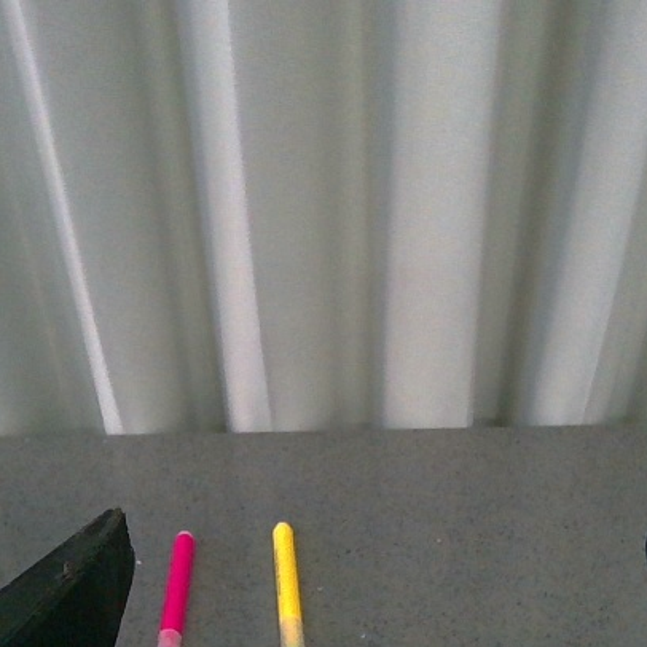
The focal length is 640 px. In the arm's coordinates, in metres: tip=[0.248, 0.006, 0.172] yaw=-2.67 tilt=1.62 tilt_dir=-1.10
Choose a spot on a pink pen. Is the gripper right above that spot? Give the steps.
Pink pen: at (179, 577)
Where the gripper would land: below the picture
Error right in the picture: about -0.127 m
Error up in the picture: about 0.275 m
Picture right, in the arm's axes = (cos(yaw), sin(yaw)) = (cos(-2.67), sin(-2.67)) = (-0.891, -0.454)
Picture up, in the arm's axes = (-sin(yaw), cos(yaw)) = (0.454, -0.891)
Move = error right * picture right + error up * picture up = -0.127 * (-0.891, -0.454) + 0.275 * (0.454, -0.891) = (0.238, -0.187) m
Target = tip + move = (0.248, 0.006) + (0.238, -0.187) = (0.486, -0.181) m
Length of the move = sqrt(0.238^2 + (-0.187)^2) = 0.303 m
Lined up (within 0.02 m)? 0.303 >= 0.02, so no
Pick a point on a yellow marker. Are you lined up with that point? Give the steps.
Yellow marker: at (289, 601)
Where the gripper would land: below the picture
Error right in the picture: about -0.044 m
Error up in the picture: about 0.253 m
Picture right, in the arm's axes = (cos(yaw), sin(yaw)) = (cos(-2.67), sin(-2.67)) = (-0.891, -0.454)
Picture up, in the arm's axes = (-sin(yaw), cos(yaw)) = (0.454, -0.891)
Move = error right * picture right + error up * picture up = -0.044 * (-0.891, -0.454) + 0.253 * (0.454, -0.891) = (0.154, -0.205) m
Target = tip + move = (0.248, 0.006) + (0.154, -0.205) = (0.402, -0.199) m
Length of the move = sqrt(0.154^2 + (-0.205)^2) = 0.256 m
Lined up (within 0.02 m)? 0.256 >= 0.02, so no
